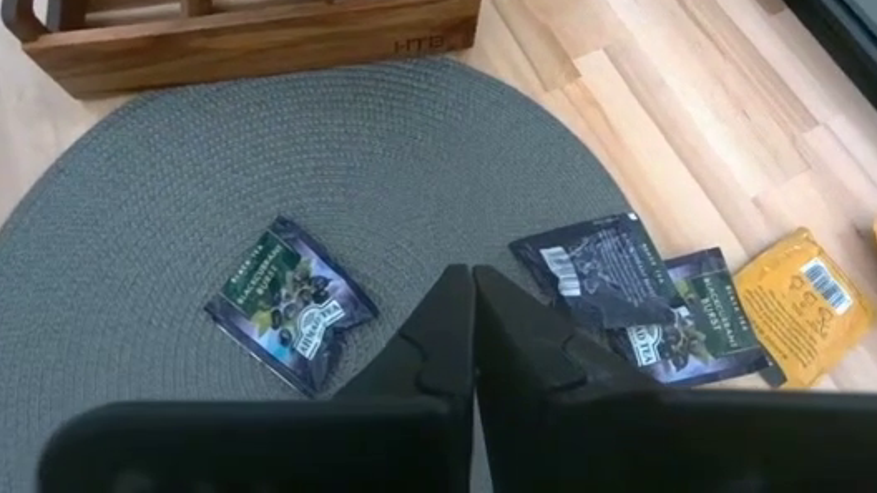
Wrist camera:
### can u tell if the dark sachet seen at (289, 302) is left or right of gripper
left

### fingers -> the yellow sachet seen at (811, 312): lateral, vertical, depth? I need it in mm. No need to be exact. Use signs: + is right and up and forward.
[196, -101, 148]

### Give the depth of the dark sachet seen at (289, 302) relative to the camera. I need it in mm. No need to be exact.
269

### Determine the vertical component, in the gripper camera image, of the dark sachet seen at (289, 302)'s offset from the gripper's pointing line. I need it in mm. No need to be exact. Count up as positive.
-88

